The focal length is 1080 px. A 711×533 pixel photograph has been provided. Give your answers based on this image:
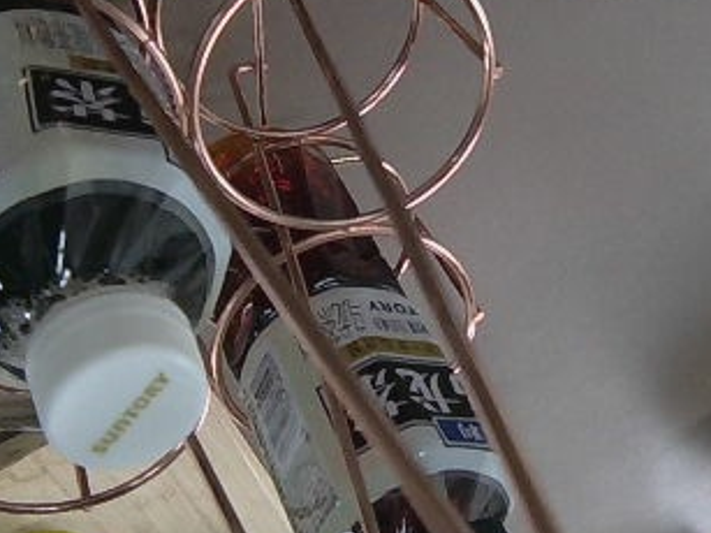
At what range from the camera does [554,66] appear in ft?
1.53

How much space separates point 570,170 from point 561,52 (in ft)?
0.23

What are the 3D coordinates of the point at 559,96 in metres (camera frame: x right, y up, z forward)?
(0.092, 0.077, 0.481)

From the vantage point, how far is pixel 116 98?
0.933 ft

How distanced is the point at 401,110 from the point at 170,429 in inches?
9.46

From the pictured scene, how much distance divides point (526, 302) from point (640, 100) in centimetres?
13.2

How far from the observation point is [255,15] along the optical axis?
0.41 meters

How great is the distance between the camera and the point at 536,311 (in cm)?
58.4

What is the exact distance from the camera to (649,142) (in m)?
0.52

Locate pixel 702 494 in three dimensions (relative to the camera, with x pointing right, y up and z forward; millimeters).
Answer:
(257, -169, 788)

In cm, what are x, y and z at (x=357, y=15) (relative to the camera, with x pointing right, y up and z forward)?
(0.1, 9.9, 42.2)

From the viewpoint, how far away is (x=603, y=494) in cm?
74.3

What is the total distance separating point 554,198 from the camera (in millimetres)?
526

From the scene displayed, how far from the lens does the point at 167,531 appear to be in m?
0.60

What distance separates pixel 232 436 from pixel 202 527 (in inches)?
2.83

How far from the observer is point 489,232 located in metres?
0.53

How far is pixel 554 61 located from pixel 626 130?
6.5cm
